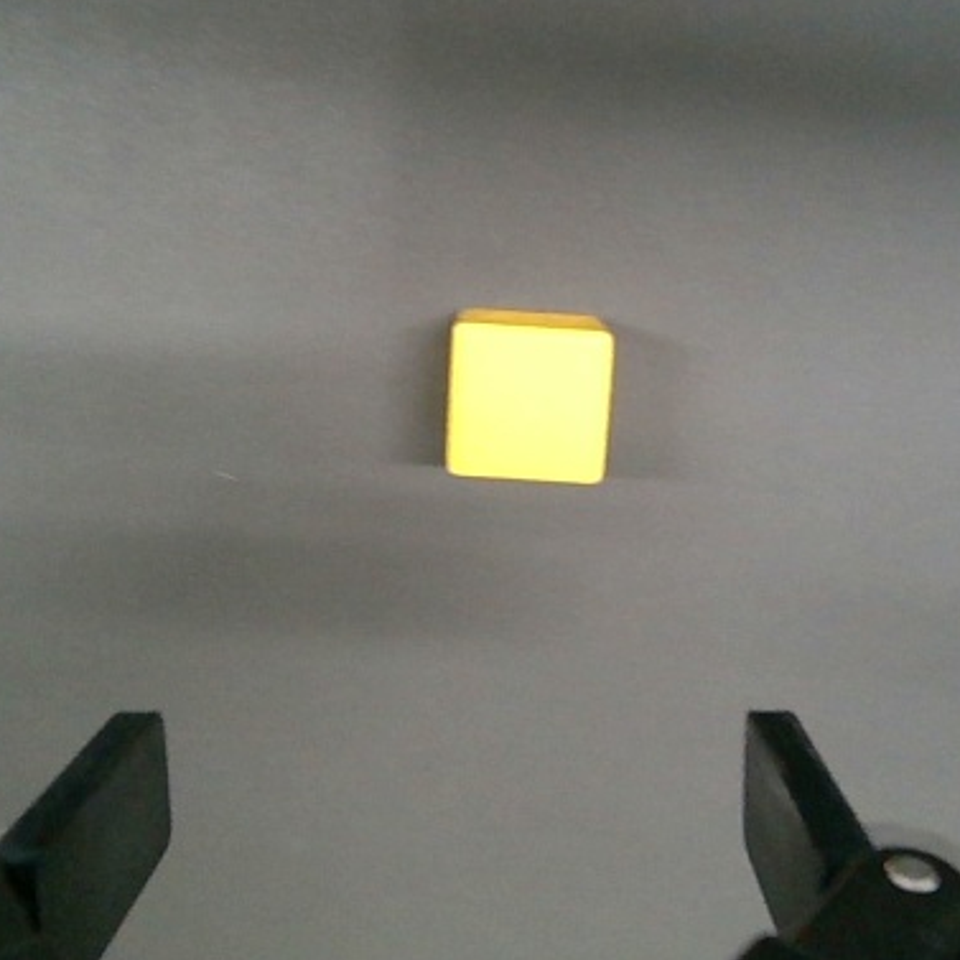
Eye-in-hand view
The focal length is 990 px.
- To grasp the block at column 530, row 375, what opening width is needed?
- Around 50 millimetres
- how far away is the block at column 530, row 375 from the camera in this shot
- Around 312 millimetres
